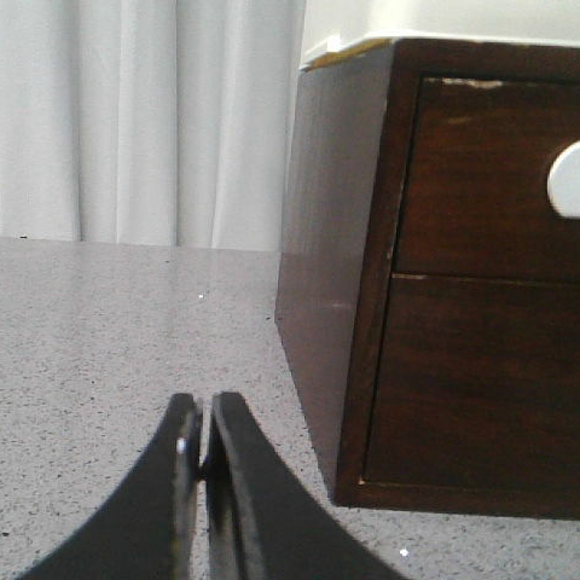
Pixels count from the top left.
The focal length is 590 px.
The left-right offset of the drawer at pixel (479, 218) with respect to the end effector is 115 mm right.
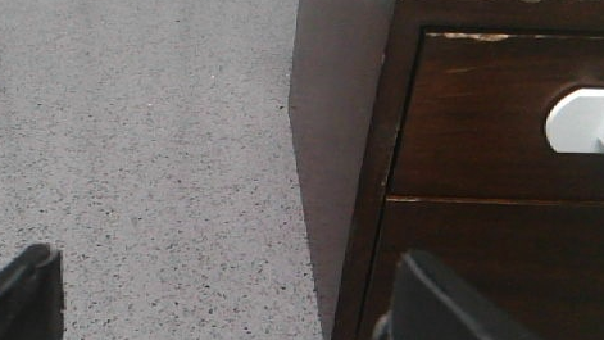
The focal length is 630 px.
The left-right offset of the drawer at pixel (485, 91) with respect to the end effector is 101 mm right.
